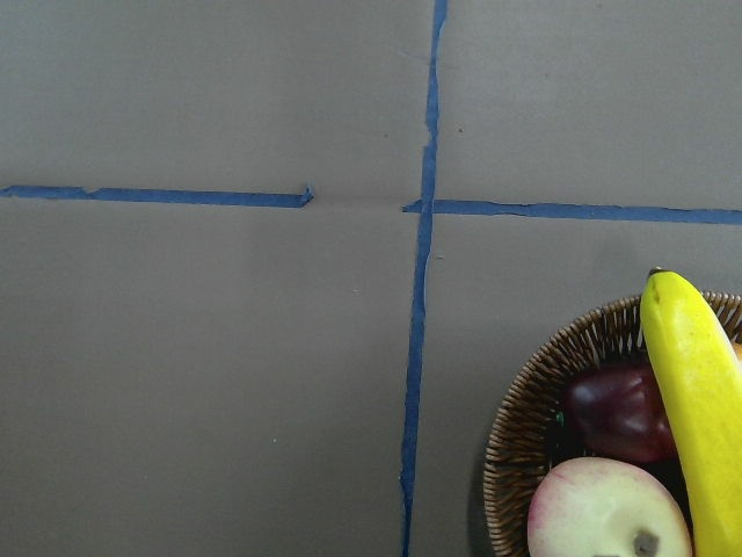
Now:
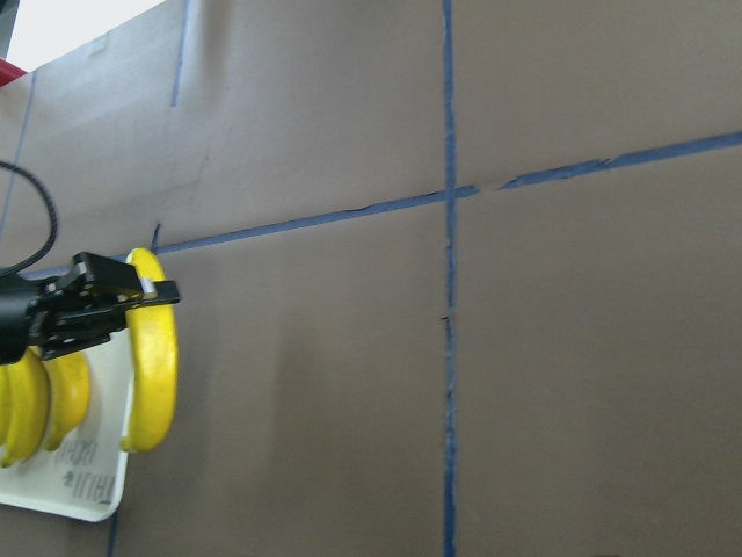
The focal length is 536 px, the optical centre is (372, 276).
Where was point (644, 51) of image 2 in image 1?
[144, 87]
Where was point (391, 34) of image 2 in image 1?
out of view
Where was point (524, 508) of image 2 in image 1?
out of view
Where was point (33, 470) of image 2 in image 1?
out of view
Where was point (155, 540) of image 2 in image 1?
out of view
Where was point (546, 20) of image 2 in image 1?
[73, 22]
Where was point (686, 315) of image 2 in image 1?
[115, 353]
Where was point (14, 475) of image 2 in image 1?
out of view
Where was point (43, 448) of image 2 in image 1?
out of view
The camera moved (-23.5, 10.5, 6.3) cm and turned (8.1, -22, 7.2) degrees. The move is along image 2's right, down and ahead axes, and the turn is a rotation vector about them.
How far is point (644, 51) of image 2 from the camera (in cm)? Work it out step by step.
Match in image 1: (144, 87)
Lens distortion: small
Without the rotation = (144, 87) rotated by (-8.1, 22, -7.2) degrees = (351, 195)
Disparity in x = 351 - 644 = -293 px
Pixels from centre = 351 - 372 = -21 px
Depth = (focal length * move right - pixels from centre * move ahead) / disparity = (536 * (-23.5) - (-21) * 6.3) / (-293) = (-12596 - (-132.3)) / (-293) = -12463.7 / (-293) = 42.5 cm
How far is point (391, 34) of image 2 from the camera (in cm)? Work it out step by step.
Match in image 1: out of view, so can't triangulate
Depth by eye ~ 56.1 cm
